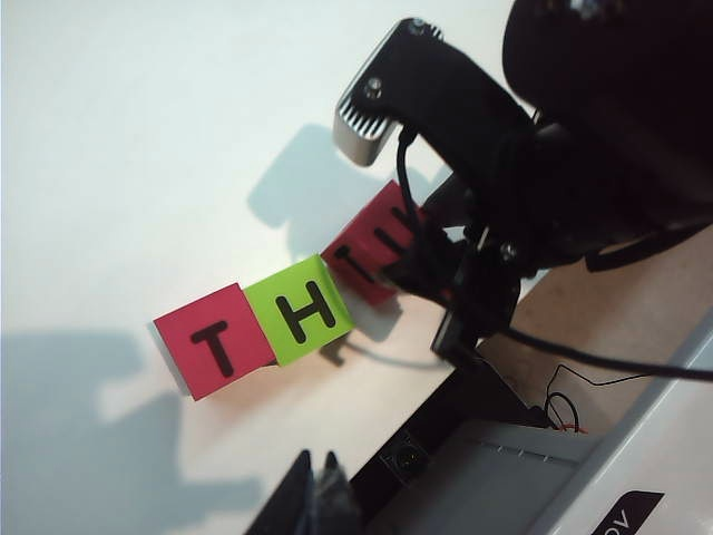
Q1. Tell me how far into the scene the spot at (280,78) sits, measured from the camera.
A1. 37.3 cm

